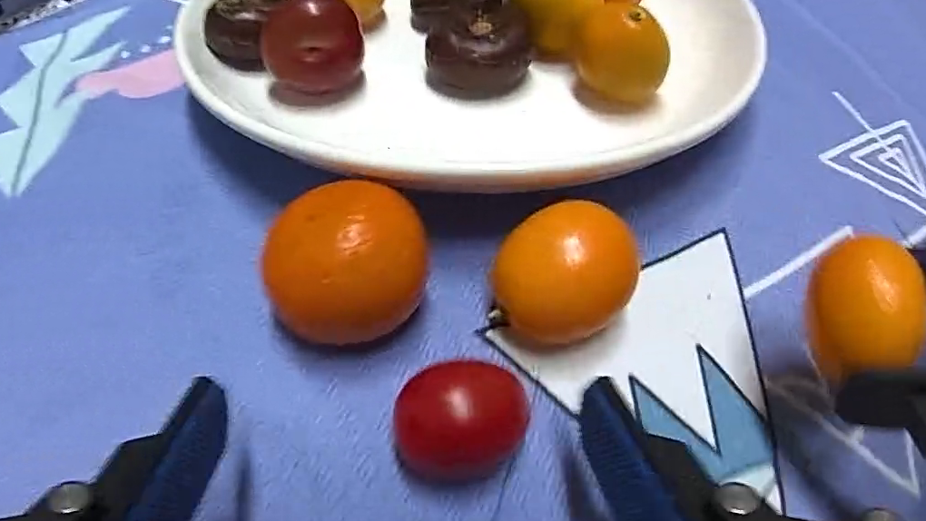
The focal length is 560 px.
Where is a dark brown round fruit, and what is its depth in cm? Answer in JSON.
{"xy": [477, 54], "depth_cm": 19.1}
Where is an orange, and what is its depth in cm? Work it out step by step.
Position in the image: (346, 254)
Edge pixels: (266, 289), (426, 236)
Apparent size = √((426 − 266)² + (289 − 236)²) = 169 px
Real size ≈ 4.3 cm
Depth = focal length × real size / apparent size = 560 × 4.3 / 169 = 14.2 cm
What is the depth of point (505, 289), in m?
0.137
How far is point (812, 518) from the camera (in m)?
0.105
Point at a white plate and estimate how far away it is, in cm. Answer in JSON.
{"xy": [537, 135], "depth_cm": 18.9}
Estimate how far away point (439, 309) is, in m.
0.159
